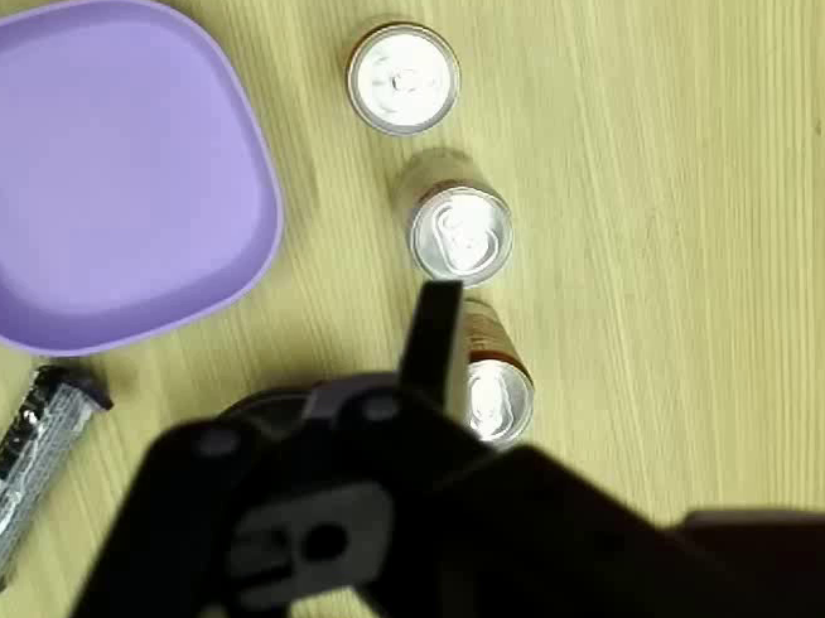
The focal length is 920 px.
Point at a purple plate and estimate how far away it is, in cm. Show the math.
Position in the image: (86, 169)
Opposite edges: (18, 12), (147, 337)
Size in pixels = √((147 − 18)² + (337 − 12)²) = 350 px
True size ≈ 18.7 cm
Depth = focal length × true size / size in pixels = 920 × 18.7 / 350 = 49.2 cm
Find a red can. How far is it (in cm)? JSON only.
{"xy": [498, 400], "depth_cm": 49.7}
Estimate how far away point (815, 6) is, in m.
0.60
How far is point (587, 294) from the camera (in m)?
0.61
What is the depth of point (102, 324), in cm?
53.0
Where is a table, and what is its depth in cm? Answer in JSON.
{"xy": [685, 180], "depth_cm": 60.6}
